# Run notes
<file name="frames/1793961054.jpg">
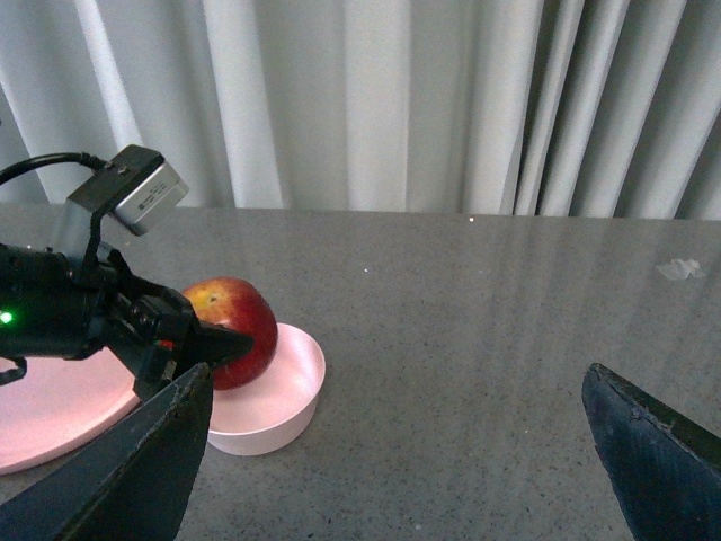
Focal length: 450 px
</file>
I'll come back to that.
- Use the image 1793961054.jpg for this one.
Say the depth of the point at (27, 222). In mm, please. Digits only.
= 733
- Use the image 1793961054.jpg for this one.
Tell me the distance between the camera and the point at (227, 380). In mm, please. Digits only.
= 352
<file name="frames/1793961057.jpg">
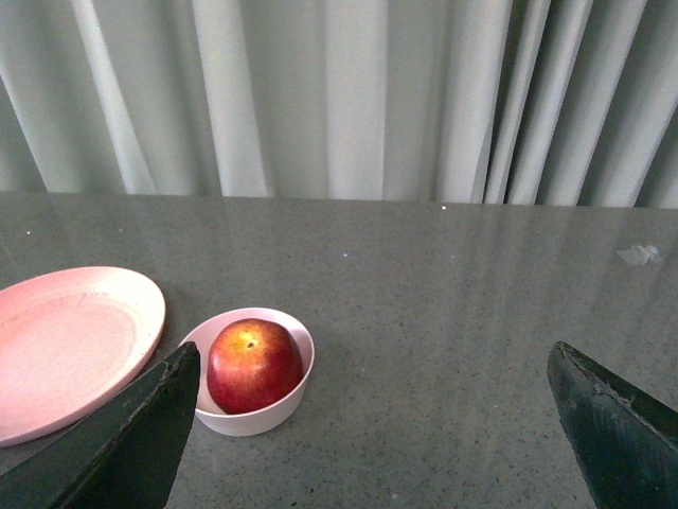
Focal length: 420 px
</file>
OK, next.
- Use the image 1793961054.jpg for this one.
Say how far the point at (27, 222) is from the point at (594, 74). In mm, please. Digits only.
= 882
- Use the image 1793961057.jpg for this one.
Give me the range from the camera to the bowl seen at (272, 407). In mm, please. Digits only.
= 334
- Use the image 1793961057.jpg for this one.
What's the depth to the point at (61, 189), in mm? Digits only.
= 788
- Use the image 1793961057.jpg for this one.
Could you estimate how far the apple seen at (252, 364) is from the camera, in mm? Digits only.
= 337
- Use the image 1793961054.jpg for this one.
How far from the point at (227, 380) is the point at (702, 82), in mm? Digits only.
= 685
